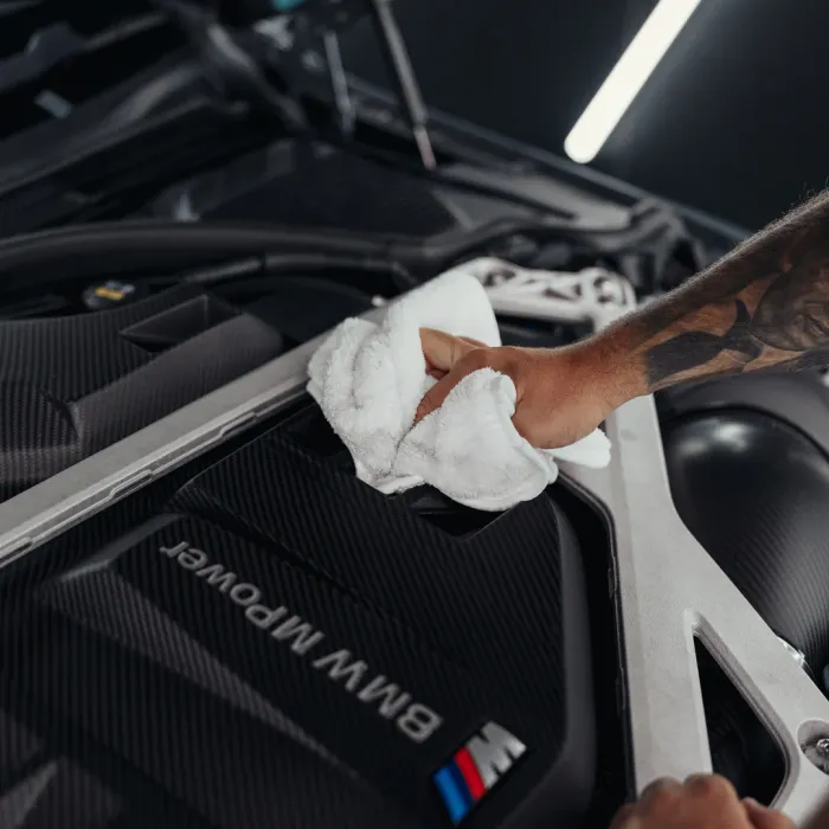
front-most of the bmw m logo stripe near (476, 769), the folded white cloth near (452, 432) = The bmw m logo stripe.
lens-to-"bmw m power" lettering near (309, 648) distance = 0.924 meters.
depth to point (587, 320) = 1.308 meters.
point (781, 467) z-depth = 1.142 meters.
